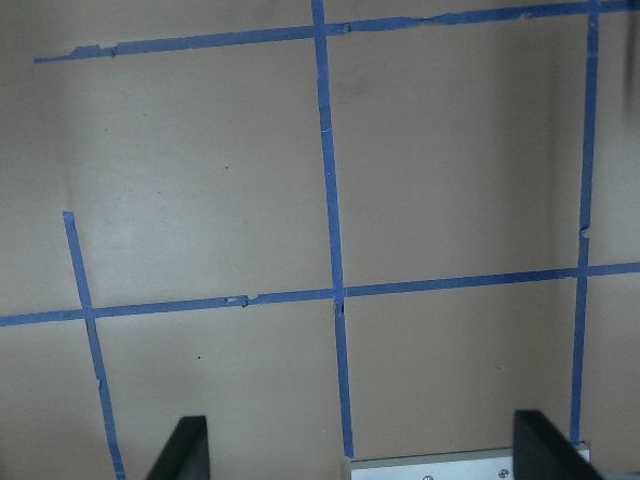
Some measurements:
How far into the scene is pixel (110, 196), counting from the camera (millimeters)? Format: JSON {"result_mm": 463}
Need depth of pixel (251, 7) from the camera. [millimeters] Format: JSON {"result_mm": 426}
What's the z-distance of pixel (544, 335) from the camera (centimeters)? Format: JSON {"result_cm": 50.1}
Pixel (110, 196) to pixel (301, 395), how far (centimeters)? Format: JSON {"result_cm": 27.0}
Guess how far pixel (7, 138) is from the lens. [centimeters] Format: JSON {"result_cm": 45.0}
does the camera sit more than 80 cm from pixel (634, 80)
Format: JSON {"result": false}
